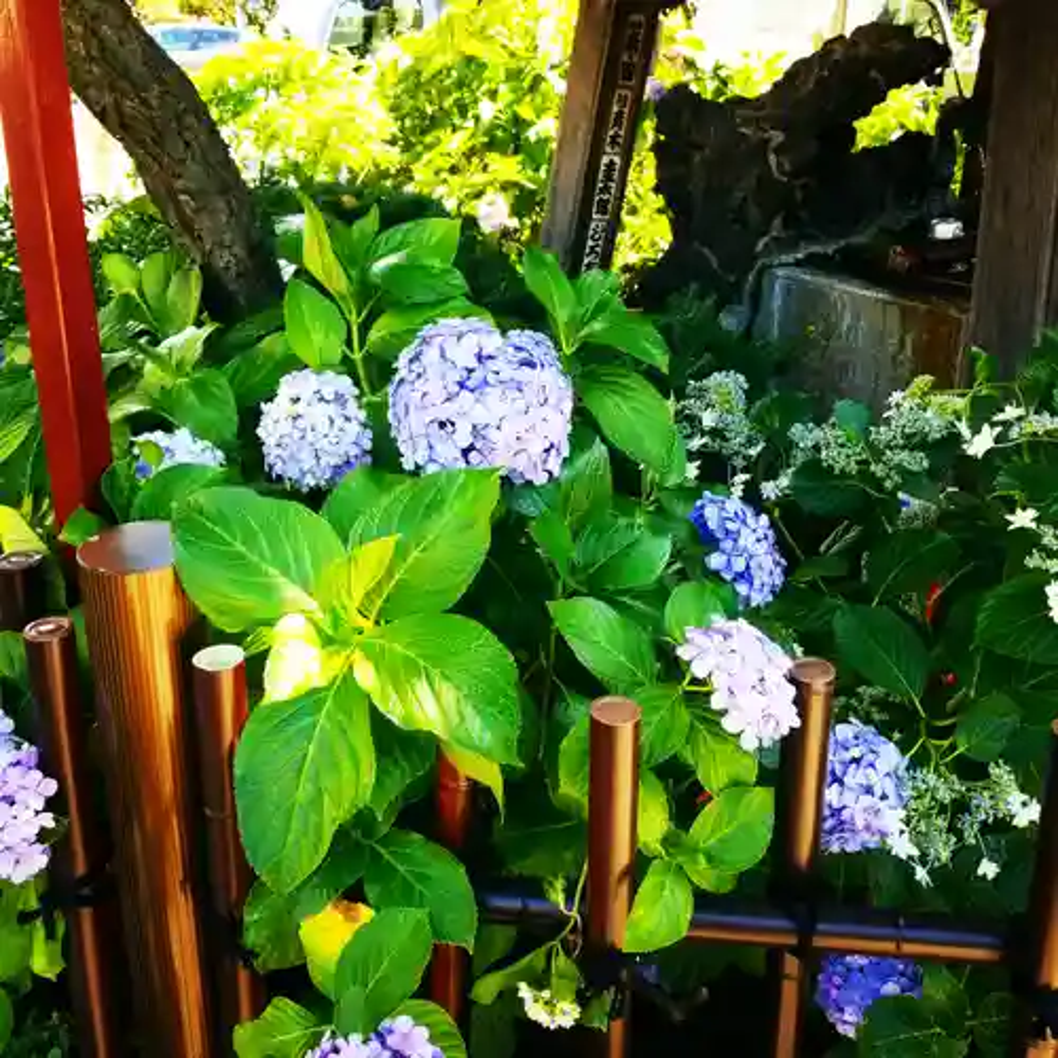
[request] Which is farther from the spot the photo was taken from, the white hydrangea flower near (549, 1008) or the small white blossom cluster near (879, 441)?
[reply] the small white blossom cluster
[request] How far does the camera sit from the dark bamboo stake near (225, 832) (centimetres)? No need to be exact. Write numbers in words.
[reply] one hundred fifty-three centimetres
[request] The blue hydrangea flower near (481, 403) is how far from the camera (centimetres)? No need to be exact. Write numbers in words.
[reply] one hundred fifty-six centimetres
